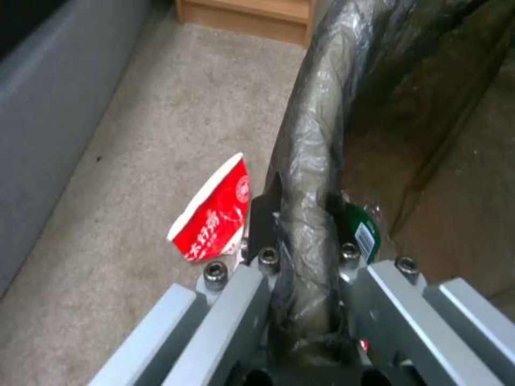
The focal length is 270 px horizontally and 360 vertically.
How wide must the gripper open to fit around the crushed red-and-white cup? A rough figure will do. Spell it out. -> Ninety-nine millimetres
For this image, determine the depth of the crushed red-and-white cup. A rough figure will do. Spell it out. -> Four hundred fifty-three millimetres
